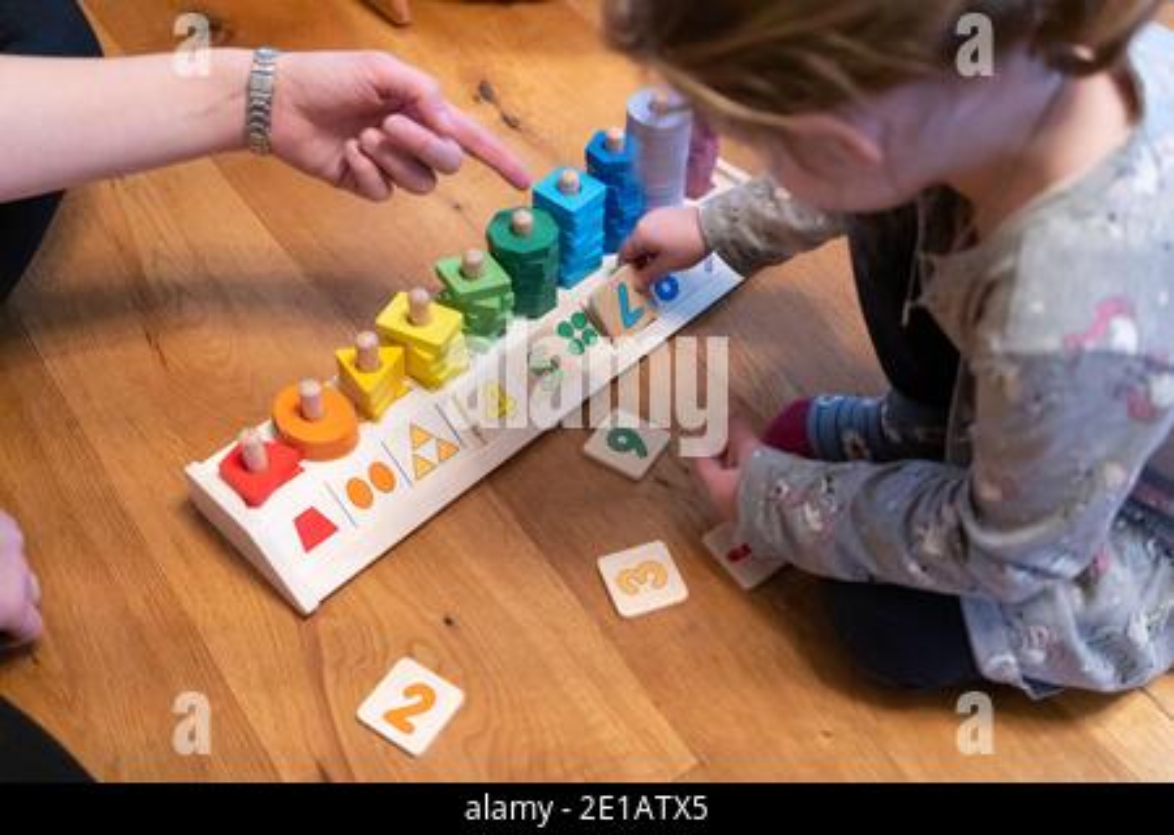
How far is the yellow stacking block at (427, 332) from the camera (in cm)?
99.4
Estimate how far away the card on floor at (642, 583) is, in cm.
98.7
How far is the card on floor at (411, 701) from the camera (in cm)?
91.7
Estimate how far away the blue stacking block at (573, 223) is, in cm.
105.8
